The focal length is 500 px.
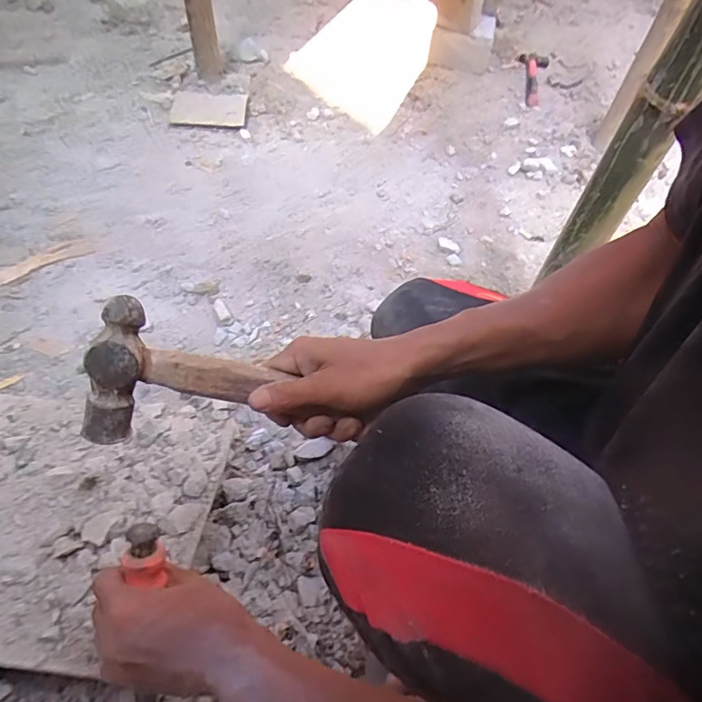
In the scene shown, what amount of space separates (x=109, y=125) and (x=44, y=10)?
0.625m

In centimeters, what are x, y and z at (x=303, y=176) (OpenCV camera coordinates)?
(-10.2, -37.8, 109.9)

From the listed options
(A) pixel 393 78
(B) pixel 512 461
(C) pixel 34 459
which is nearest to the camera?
(B) pixel 512 461

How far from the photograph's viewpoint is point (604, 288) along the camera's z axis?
1.248 feet

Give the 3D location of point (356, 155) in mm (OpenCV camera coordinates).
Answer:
(14, -450, 1167)

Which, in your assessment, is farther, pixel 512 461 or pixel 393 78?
pixel 393 78

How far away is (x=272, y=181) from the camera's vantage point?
1089 millimetres

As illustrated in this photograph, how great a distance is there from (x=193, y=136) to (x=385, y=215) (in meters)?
0.503

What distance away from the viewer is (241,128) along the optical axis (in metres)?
1.168

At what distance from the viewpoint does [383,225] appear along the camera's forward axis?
102.0 cm

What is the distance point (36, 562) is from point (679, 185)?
0.653m

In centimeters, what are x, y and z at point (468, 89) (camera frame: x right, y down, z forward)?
(32.1, -71.3, 137.5)

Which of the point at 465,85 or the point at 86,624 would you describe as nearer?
the point at 86,624

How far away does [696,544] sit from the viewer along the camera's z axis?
7.68 inches

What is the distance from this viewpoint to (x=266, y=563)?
59.5 centimetres

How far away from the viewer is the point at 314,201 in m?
1.061

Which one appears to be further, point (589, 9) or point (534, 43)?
point (589, 9)

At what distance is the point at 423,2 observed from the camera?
54.24 inches

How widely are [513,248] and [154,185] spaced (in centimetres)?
76.4

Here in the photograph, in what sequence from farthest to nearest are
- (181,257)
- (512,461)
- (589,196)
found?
1. (181,257)
2. (589,196)
3. (512,461)

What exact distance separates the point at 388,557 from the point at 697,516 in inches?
4.98

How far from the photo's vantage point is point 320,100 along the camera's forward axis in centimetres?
125.9

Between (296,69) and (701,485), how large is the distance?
1.414 m
